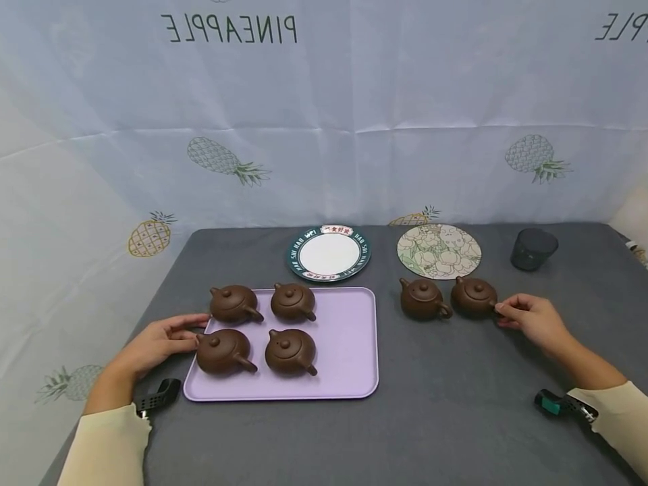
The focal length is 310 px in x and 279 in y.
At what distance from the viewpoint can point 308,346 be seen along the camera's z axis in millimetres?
504

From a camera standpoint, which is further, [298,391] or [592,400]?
[298,391]

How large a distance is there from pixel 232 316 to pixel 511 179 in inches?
24.97

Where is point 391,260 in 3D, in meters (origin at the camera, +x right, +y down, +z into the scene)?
(0.145, 0.043, 0.658)

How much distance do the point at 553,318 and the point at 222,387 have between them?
1.719 feet

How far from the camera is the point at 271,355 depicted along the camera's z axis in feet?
1.641

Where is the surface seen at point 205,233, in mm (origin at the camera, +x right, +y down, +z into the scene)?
(-286, -25, 803)

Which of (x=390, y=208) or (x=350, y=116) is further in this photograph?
(x=390, y=208)

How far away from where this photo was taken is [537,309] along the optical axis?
1.437 feet

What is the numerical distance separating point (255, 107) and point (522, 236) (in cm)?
55.7

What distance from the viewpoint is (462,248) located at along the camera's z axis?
65.7 cm

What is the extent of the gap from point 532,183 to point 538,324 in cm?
36.5

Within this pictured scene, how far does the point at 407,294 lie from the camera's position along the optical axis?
543 millimetres

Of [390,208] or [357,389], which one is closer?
[357,389]

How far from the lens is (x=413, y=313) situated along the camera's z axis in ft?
1.776

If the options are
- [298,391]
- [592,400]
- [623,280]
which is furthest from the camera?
[623,280]

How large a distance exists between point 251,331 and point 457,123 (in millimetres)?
562

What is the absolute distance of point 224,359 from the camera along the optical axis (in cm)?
49.8

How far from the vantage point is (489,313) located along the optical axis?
0.517 m

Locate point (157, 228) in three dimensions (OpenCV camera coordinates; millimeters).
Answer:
(-385, -38, 784)

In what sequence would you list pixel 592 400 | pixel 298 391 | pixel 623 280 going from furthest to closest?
pixel 623 280 > pixel 298 391 > pixel 592 400

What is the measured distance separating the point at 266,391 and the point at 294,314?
13.6 centimetres

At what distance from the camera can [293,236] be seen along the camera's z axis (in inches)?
28.98
